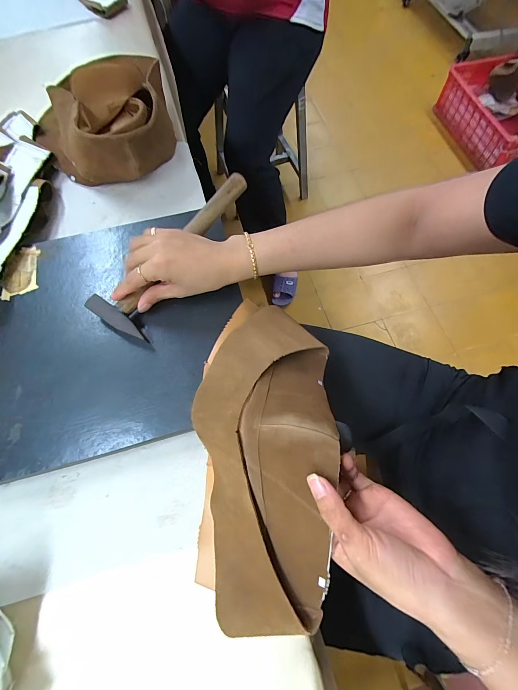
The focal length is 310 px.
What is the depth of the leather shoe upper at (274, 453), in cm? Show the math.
Edge pixels: (251, 306), (292, 636)
True span ≈ 32.4 cm
Span in the image = sqrt((292 - 251)^2 + (636 - 306)^2) = 333 px
Depth = focal length * true span / span in the image = 310 * 32.4 / 333 = 30.2 cm
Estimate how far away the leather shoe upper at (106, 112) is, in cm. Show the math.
Edge pixels: (36, 136), (176, 137)
True span ≈ 21.9 cm
Span in the image = sqrt((176 - 36)^2 + (137 - 136)^2) = 140 px
Depth = focal length * true span / span in the image = 310 * 21.9 / 140 = 48.5 cm
